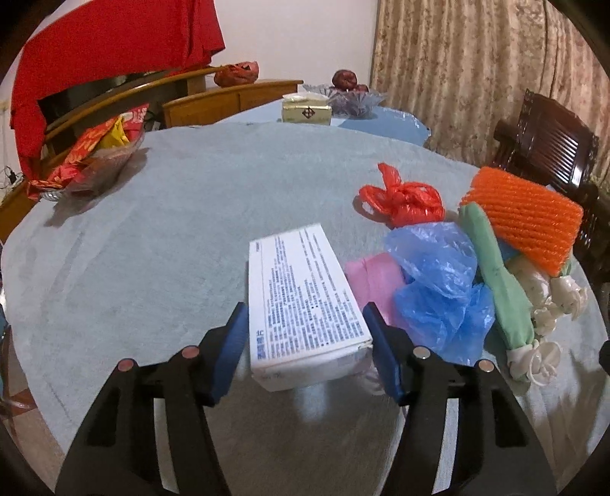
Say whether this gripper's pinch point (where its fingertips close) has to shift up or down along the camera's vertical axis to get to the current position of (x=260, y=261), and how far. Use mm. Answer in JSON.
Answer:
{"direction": "up", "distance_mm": 28}

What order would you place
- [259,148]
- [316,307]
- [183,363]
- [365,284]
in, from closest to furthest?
[183,363] < [316,307] < [365,284] < [259,148]

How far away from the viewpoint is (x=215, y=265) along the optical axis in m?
0.190

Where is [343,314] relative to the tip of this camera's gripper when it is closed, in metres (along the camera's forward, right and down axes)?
(-0.023, 0.017, -0.005)

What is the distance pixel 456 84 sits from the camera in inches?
52.02

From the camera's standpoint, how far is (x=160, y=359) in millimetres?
127

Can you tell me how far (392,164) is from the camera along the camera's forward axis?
0.349m

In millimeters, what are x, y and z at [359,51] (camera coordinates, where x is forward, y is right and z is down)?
(1630, 510, -1940)

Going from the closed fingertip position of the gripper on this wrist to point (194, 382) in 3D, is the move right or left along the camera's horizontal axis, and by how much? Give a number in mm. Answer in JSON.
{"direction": "left", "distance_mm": 37}

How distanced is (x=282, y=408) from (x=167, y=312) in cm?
11.2

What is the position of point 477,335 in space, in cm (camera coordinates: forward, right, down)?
(10.1, 9.6, 4.8)

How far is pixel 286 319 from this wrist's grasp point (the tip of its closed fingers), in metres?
0.022

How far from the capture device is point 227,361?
8.1 centimetres

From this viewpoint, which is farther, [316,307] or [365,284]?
[365,284]

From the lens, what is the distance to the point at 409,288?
0.129 metres

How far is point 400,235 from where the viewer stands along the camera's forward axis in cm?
13.2

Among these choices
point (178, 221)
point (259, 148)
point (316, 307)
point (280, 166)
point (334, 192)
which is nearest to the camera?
point (316, 307)

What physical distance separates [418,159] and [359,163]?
131 millimetres

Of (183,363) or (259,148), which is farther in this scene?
(259,148)

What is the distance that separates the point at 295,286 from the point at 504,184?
212 mm

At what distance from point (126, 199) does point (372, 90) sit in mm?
773

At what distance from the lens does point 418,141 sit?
19.69 inches

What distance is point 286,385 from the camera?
0.335 ft

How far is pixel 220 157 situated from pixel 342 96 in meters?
0.410

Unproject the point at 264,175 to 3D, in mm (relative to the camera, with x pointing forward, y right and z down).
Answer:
(305, -58, -102)

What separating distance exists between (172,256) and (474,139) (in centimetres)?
225.3

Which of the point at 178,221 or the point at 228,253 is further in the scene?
the point at 178,221
